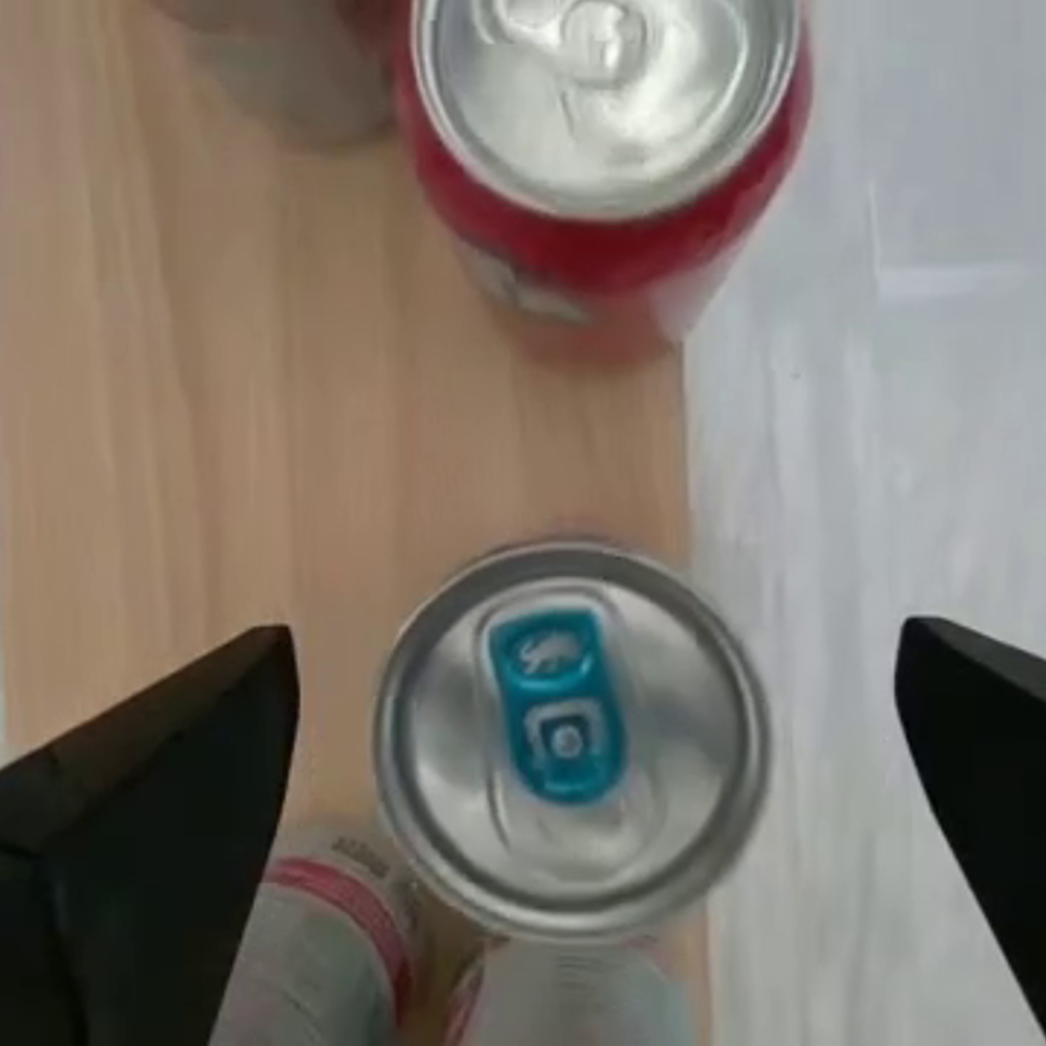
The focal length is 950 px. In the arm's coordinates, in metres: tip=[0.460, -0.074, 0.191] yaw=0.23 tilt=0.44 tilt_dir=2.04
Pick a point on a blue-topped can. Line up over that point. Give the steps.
Blue-topped can: pixel (572, 715)
Spot straight below the gripper: (601, 674)
Gap right in the picture ≈ -0.003 m
Gap up in the picture ≈ -0.005 m
Picture right, in the arm's axes = (cos(yaw), sin(yaw)) = (cos(0.23), sin(0.23)) = (0.974, 0.228)
Picture up, in the arm's axes = (-sin(yaw), cos(yaw)) = (-0.228, 0.974)
Move = gap right × picture right + gap up × picture up = -0.003 × (0.974, 0.228) + (-0.005) × (-0.228, 0.974) = (-0.002, -0.006) m
Target = tip + move = (0.460, -0.074) + (-0.002, -0.006) = (0.458, -0.080) m
Length of the move = √((-0.002)² + (-0.006)²) = 0.006 m
Lined up before the move (within 0.02 m)? 0.006 < 0.02, so yes
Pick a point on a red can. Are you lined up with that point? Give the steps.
Red can: pixel (604, 112)
Spot straight below the gripper: (601, 674)
Gap right in the picture ≈ 0.001 m
Gap up in the picture ≈ 0.076 m
Picture right, in the arm's axes = (cos(yaw), sin(yaw)) = (cos(0.23), sin(0.23)) = (0.974, 0.228)
Picture up, in the arm's axes = (-sin(yaw), cos(yaw)) = (-0.228, 0.974)
Move = gap right × picture right + gap up × picture up = 0.001 × (0.974, 0.228) + 0.076 × (-0.228, 0.974) = (-0.016, 0.074) m
Target = tip + move = (0.460, -0.074) + (-0.016, 0.074) = (0.444, 0.000) m
Length of the move = √((-0.016)² + 0.074²) = 0.076 m
Lined up (within 0.02 m)? 0.076 ≥ 0.02, so no
